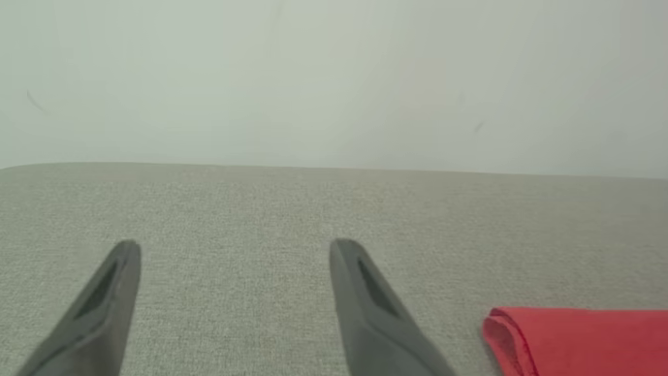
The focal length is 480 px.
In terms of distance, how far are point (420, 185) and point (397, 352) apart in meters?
0.38

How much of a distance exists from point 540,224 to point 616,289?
0.276ft

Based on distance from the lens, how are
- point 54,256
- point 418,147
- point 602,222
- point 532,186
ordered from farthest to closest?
point 418,147 → point 532,186 → point 602,222 → point 54,256

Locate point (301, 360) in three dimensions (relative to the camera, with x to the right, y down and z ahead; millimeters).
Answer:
(-16, 89, 239)

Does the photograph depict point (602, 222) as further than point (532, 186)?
No

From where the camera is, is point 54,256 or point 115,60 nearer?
point 54,256

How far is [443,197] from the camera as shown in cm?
43.4

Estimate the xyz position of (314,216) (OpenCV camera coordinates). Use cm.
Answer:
(-1.5, 2.2, 37.7)

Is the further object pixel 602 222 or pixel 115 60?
pixel 115 60

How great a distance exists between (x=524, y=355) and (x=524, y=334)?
0.01 metres

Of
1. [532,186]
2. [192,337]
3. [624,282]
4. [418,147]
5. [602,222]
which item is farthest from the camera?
[418,147]

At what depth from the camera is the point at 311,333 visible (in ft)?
0.84

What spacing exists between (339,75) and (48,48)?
0.38 m

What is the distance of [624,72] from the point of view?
0.68 metres

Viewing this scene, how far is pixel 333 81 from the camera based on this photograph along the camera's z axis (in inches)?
25.03

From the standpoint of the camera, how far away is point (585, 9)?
64.3cm

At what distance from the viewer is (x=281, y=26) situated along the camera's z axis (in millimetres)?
600

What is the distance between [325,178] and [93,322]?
38.0 cm

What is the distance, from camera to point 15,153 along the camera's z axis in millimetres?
608

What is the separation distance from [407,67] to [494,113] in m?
0.13

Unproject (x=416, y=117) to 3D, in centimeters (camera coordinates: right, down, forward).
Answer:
(10.4, -9.0, 67.0)

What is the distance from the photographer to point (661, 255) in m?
0.38

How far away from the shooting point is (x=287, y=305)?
10.77 inches
